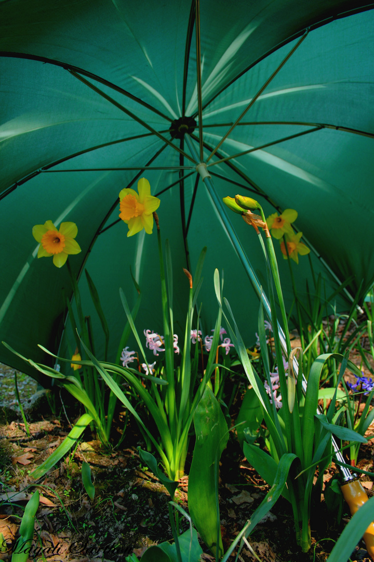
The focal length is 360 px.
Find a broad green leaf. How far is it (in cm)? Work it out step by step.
Pixel: (206, 469)
Endpoints: (209, 387), (212, 551)
Span in the image = sqrt((212 - 209)**2 + (551 - 387)**2) = 164 px
True span ~ 16.4 cm
Distance from the camera = focal length * true span / span in the image = 360 * 16.4 / 164 = 36.0 cm
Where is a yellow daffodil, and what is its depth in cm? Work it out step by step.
Pixel: (138, 207)
Endpoints: (135, 233), (141, 177)
Span in the image = sqrt((141 - 135)**2 + (233 - 177)**2) = 56 px
True span ~ 7.7 cm
Distance from the camera = focal length * true span / span in the image = 360 * 7.7 / 56 = 49.5 cm
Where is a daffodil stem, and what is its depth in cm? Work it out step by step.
Pixel: (167, 341)
Endpoints: (157, 224), (172, 436)
Span in the image = sqrt((172 - 157)**2 + (436 - 224)**2) = 213 px
True span ~ 27.6 cm
Distance from the camera = focal length * true span / span in the image = 360 * 27.6 / 213 = 46.6 cm
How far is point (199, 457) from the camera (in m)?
0.36
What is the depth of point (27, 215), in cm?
56.0
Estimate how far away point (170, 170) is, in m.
0.65
